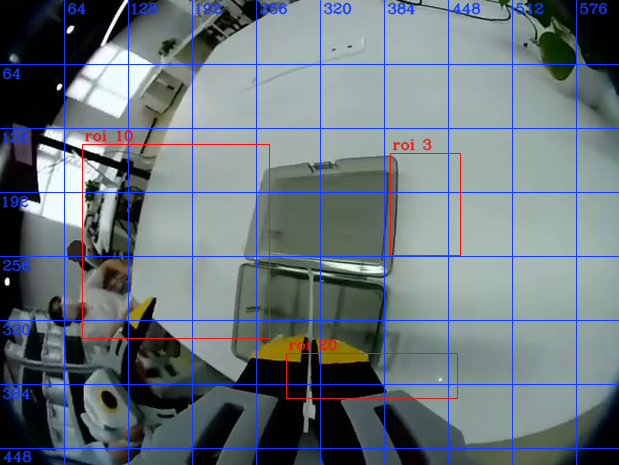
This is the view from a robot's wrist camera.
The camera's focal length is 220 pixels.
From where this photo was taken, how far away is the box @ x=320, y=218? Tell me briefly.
Looks like 0.224 meters.
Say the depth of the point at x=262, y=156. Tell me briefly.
It's roughly 0.325 meters from the lens.
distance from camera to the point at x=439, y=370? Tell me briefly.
0.156 meters from the camera.
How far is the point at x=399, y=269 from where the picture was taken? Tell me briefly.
Its depth is about 0.201 meters.
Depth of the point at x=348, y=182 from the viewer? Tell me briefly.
Its depth is about 0.217 meters.
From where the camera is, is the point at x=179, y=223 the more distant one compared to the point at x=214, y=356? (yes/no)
Yes.
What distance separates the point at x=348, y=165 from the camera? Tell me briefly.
Close to 0.216 meters.
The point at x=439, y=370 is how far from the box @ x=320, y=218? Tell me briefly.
About 0.202 meters apart.
